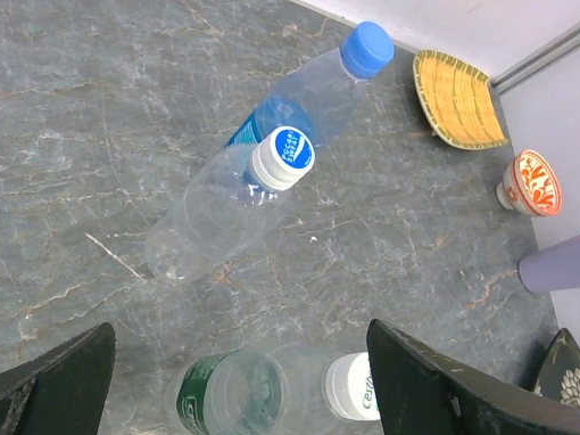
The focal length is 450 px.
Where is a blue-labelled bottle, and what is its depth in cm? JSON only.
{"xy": [315, 99], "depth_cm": 33.0}
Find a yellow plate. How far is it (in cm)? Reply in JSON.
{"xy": [452, 88], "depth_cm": 73.6}
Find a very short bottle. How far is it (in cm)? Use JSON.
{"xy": [232, 204], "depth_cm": 28.0}
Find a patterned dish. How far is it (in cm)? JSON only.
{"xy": [528, 188], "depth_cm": 75.5}
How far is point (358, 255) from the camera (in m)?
0.55
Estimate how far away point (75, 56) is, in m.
0.43
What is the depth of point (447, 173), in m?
0.69
